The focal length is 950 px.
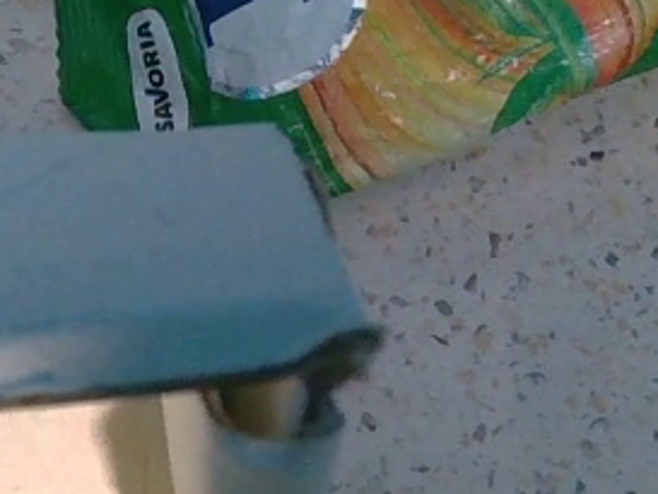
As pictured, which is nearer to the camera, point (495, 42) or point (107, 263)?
point (107, 263)

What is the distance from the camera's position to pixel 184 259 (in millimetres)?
48

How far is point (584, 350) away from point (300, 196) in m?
0.126

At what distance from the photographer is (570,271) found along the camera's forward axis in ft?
0.574

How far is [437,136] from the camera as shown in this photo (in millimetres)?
159

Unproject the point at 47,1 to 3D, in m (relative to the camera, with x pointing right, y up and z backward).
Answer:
(-0.052, 0.045, -0.172)

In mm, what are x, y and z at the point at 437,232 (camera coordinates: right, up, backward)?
(19, 2, -172)

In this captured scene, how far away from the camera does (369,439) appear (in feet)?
0.517

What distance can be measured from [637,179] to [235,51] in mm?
79

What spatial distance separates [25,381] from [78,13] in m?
0.138

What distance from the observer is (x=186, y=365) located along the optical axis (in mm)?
44

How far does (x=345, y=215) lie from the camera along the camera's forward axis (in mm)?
170

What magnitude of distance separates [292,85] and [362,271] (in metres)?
0.035

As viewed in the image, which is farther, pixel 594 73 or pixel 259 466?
pixel 594 73

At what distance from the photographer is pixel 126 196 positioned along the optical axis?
2.08 inches

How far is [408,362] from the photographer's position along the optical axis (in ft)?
0.535

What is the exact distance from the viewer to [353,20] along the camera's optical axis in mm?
155

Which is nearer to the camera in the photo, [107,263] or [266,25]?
[107,263]

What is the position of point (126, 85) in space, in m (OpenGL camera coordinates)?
(-0.036, 0.028, -0.166)
